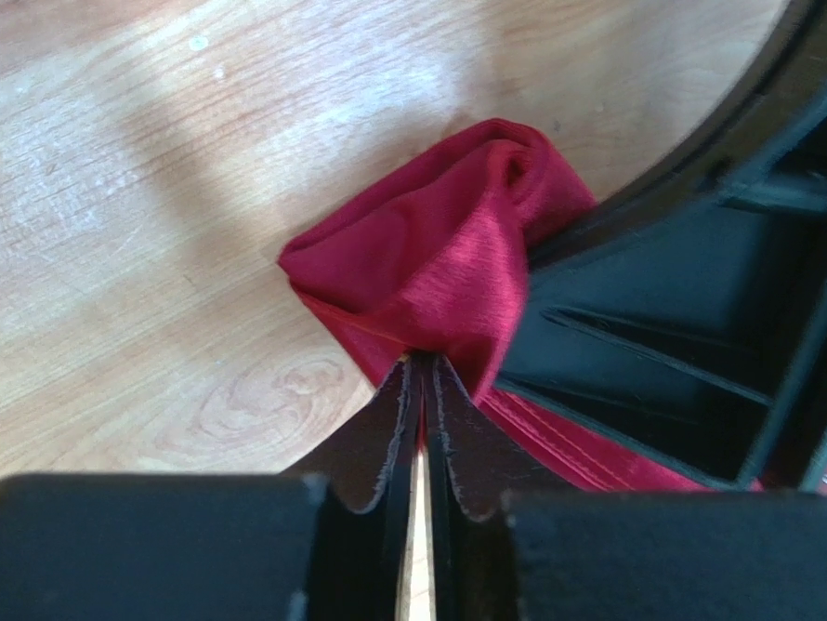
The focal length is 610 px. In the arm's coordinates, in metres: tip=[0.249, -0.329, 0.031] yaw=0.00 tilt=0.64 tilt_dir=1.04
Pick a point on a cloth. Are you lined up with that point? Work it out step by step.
Cloth: at (406, 269)
Spot straight below the gripper: (396, 336)
Error right in the picture ≈ -0.005 m
Error up in the picture ≈ 0.027 m
Picture right, in the arm's axes = (cos(yaw), sin(yaw)) = (cos(0.00), sin(0.00)) = (1.000, 0.000)
Picture up, in the arm's axes = (-sin(yaw), cos(yaw)) = (0.000, 1.000)
Move = error right × picture right + error up × picture up = -0.005 × (1.000, 0.000) + 0.027 × (0.000, 1.000) = (-0.005, 0.027) m
Goal = tip + move = (0.249, -0.329) + (-0.005, 0.027) = (0.244, -0.302) m
Distance to move = √((-0.005)² + 0.027²) = 0.027 m
Lined up (within 0.02 m)? 0.027 ≥ 0.02, so no
